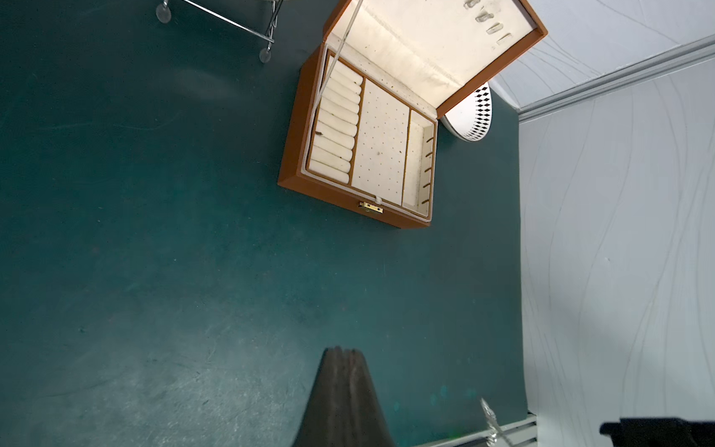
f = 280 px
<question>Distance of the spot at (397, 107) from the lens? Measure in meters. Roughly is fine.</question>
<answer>0.41 m</answer>
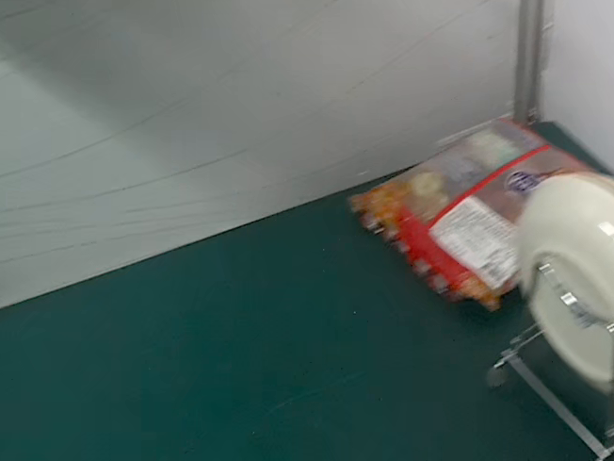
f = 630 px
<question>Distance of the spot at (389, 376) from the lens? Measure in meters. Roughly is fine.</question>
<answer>0.58 m</answer>
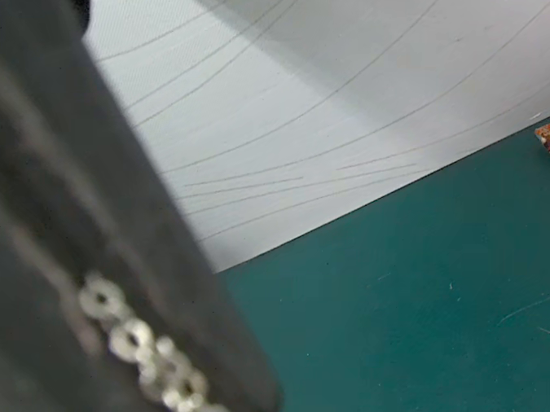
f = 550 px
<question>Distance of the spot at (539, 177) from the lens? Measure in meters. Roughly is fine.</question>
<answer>0.56 m</answer>
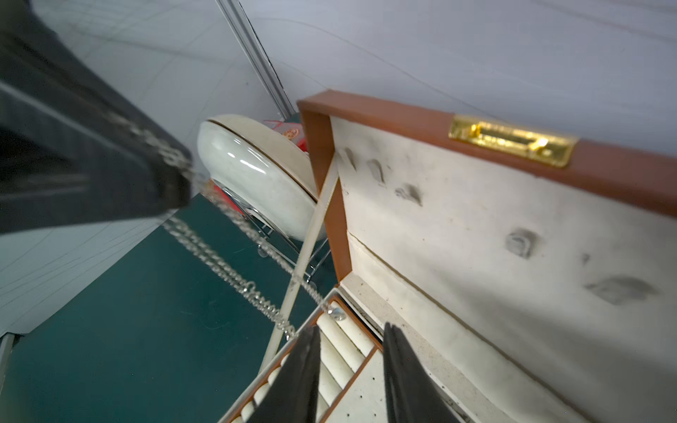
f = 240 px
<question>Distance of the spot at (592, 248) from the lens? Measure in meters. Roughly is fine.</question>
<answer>0.08 m</answer>
